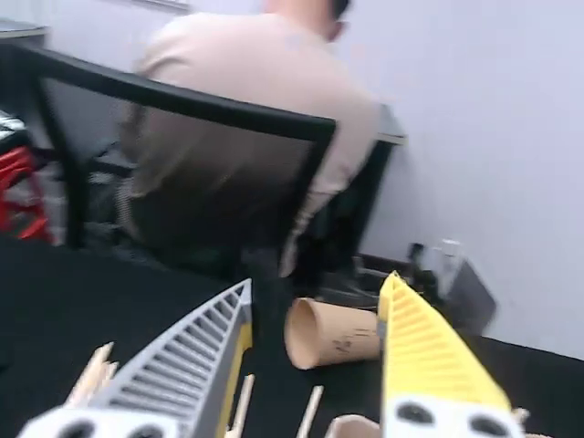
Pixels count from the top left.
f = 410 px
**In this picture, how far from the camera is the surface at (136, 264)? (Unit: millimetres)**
548 mm

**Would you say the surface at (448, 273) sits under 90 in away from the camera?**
yes

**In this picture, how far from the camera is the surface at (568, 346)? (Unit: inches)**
34.2 in

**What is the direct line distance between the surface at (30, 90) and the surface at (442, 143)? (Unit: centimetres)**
122.6 cm

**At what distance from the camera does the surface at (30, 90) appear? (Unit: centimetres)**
60.6 cm

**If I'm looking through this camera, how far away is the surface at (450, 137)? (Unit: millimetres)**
1408 mm

